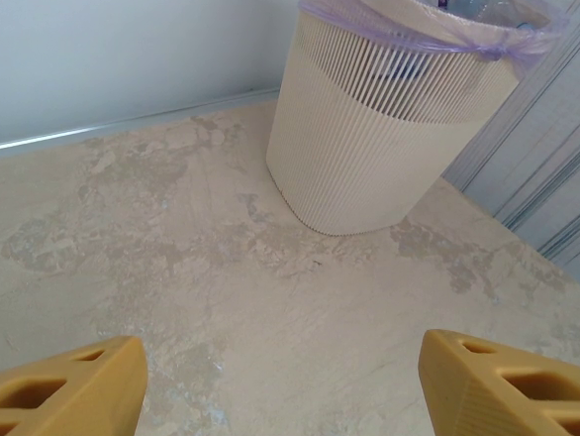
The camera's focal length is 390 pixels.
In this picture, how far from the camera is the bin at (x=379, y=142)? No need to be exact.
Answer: Approx. 41 cm.
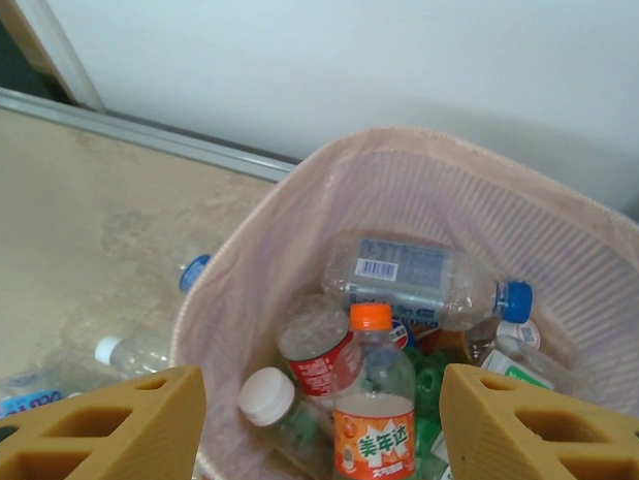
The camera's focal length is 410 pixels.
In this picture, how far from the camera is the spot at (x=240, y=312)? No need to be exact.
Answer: Approx. 26 cm.
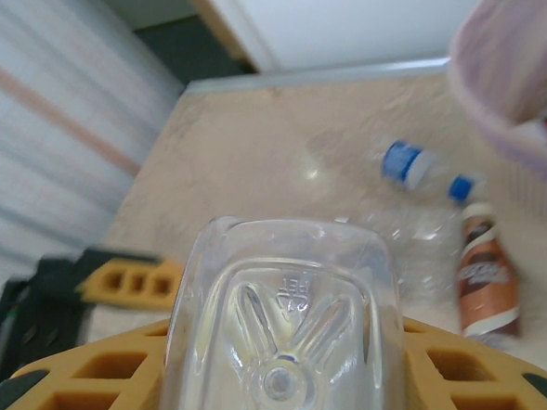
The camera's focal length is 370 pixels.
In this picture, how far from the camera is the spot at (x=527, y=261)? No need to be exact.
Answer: Approx. 35 cm.
